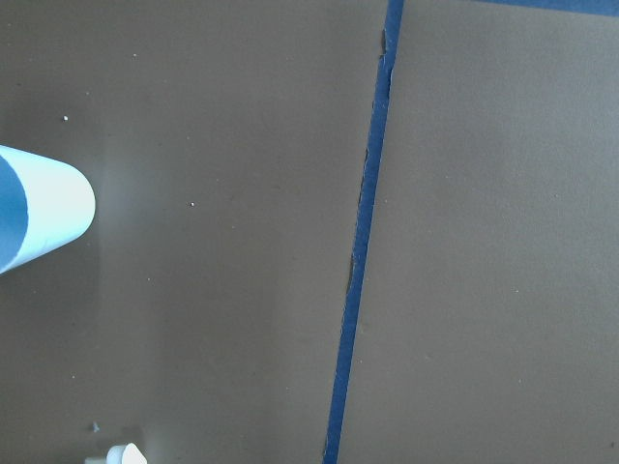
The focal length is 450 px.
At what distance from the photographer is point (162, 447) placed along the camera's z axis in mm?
333

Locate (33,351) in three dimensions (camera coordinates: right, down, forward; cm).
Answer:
(-20.6, 9.0, 33.1)

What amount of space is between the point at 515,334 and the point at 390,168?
14.3cm

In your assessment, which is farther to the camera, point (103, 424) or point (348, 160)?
point (103, 424)

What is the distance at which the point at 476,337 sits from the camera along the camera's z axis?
0.308 meters

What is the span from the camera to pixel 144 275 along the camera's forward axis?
1.047 ft

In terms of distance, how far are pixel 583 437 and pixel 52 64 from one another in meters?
0.451

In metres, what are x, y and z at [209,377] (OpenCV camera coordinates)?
(-0.073, 0.107, 0.324)

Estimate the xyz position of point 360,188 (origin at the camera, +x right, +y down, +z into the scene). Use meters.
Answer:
(0.033, -0.029, 0.302)

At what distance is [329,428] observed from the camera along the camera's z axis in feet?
1.059

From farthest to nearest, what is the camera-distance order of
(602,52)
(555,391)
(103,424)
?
(103,424) > (555,391) > (602,52)

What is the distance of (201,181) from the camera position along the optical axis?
309 mm

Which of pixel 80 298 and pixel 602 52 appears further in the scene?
pixel 80 298

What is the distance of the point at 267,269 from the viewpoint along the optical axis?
0.313 metres

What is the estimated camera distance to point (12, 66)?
30.8cm

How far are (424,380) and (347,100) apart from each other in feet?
0.658

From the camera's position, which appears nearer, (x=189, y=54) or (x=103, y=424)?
(x=189, y=54)

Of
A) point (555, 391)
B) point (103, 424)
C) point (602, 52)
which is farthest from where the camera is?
point (103, 424)

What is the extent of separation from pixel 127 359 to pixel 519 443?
0.288 metres

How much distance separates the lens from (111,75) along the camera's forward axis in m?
0.304

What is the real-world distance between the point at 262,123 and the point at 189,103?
0.170ft

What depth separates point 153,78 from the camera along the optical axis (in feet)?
0.993

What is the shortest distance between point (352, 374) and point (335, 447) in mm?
57
